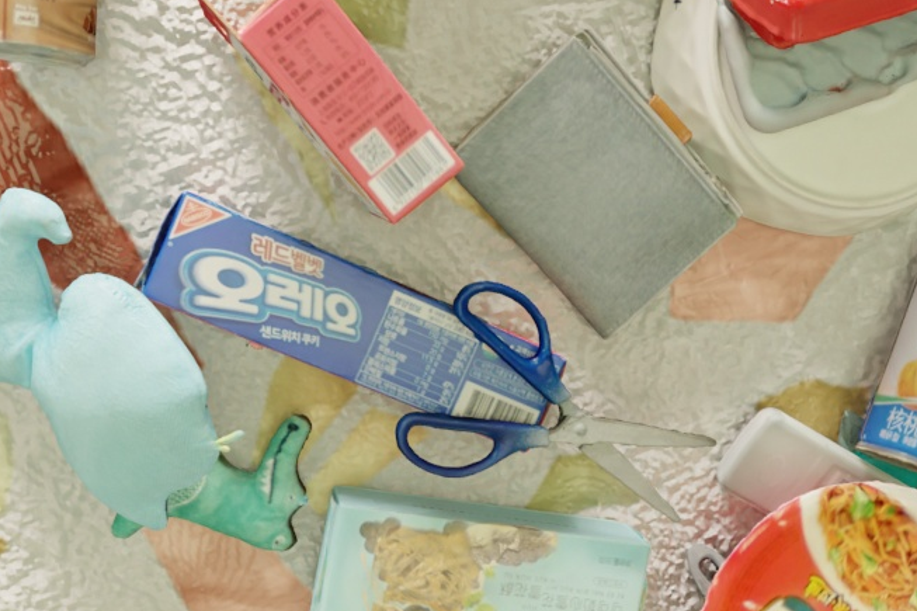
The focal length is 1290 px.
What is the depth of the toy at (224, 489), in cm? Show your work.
Opposite edges: (113, 534), (310, 429)
Actual size across the view ≈ 11.4 cm
Size in pixels = sqrt((310 - 113)^2 + (534 - 429)^2) = 223 px
Distance from the camera = focal length * actual size / size in pixels = 1290 * 11.4 / 223 = 65.9 cm
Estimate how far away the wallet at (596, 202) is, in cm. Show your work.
Opposite edges: (511, 93), (676, 278)
Actual size across the view ≈ 12.9 cm
Size in pixels = sqrt((676 - 511)^2 + (278 - 93)^2) = 248 px
Distance from the camera = focal length * actual size / size in pixels = 1290 * 12.9 / 248 = 67.1 cm
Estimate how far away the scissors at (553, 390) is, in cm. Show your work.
Opposite edges: (466, 327), (713, 440)
Actual size across the view ≈ 13.6 cm
Size in pixels = sqrt((713 - 466)^2 + (440 - 327)^2) = 272 px
Distance from the camera = focal length * actual size / size in pixels = 1290 * 13.6 / 272 = 64.5 cm
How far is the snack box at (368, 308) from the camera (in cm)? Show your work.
Opposite edges: (156, 237), (548, 406)
Actual size across the view ≈ 21.4 cm
Size in pixels = sqrt((548 - 156)^2 + (406 - 237)^2) = 427 px
Distance from the camera = focal length * actual size / size in pixels = 1290 * 21.4 / 427 = 64.7 cm
